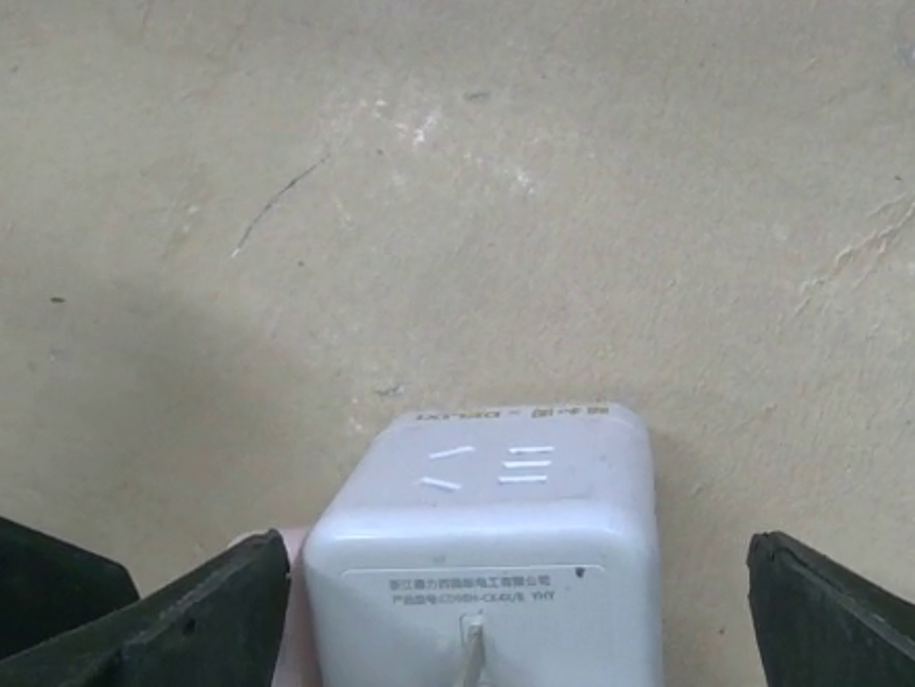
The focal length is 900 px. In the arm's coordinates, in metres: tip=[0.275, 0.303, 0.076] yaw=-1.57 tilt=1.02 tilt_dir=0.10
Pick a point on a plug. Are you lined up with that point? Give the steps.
Plug: at (479, 557)
Going straight down, the gripper lands at: (518, 554)
Gap right in the image ≈ -0.004 m
Gap up in the image ≈ -0.001 m
Image right, in the arm's axes = (cos(yaw), sin(yaw)) = (cos(-1.57), sin(-1.57)) = (0.001, -1.000)
Image up, in the arm's axes = (-sin(yaw), cos(yaw)) = (1.000, 0.001)
Move = gap right · image right + gap up · image up = -0.004 · (0.001, -1.000) + (-0.001) · (1.000, 0.001) = (-0.001, 0.004) m
Target = tip + move = (0.275, 0.303) + (-0.001, 0.004) = (0.274, 0.307) m
Distance to move = √((-0.001)² + 0.004²) = 0.004 m
Lined up (within 0.02 m)? 0.004 < 0.02, so yes
